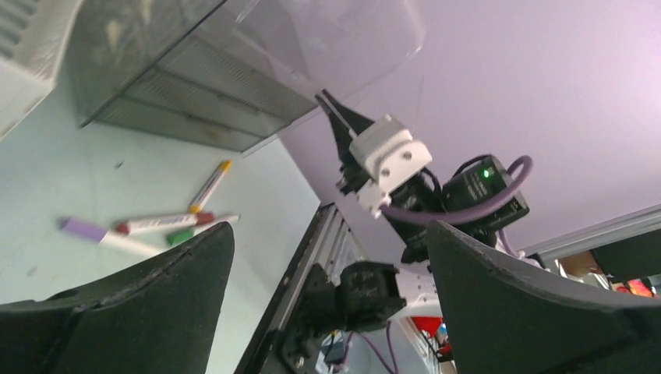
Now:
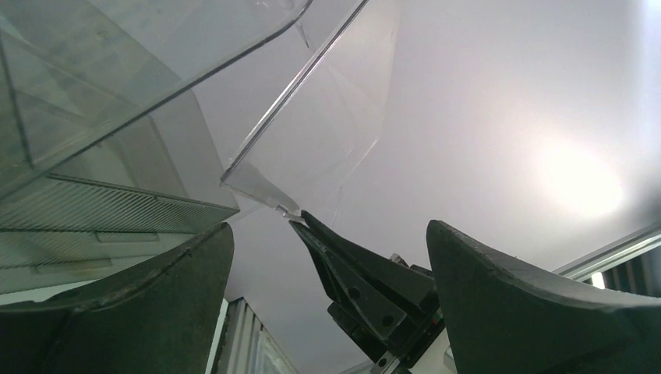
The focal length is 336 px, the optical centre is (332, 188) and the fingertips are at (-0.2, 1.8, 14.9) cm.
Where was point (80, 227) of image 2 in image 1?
[210, 87]
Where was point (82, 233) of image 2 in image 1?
[212, 93]
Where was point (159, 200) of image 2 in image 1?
[255, 76]
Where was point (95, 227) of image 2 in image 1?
[220, 91]
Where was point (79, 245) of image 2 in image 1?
[211, 104]
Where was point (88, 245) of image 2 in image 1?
[216, 106]
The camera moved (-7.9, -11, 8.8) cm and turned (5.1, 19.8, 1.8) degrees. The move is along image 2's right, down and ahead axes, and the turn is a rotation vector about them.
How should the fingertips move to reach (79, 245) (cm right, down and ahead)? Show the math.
In image 1: (211, 104)
Lens distortion: small
Without the rotation = (211, 104) rotated by (-5.1, -19.8, -1.8) degrees = (56, 127)
Disparity in y = 127 - 245 = -118 px
Pixels from centre = 127 - 188 = -61 px
Depth = (focal length · move down - pixels from centre · move ahead) / disparity = (336 · (-11) - (-61) · 8.8) / (-118) = (-3696 - (-536.8)) / (-118) = -3159.2 / (-118) = 26.8 cm
Right of the camera ≈ -20.4 cm
Down from the camera ≈ 4.6 cm
From the fingertips = (right, down, depth) - fingertips = (-20.4, 4.6, 26.8) - (-0.2, 1.8, 14.9) = (-20.2, 2.8, 11.9) cm
Between the fingers? no
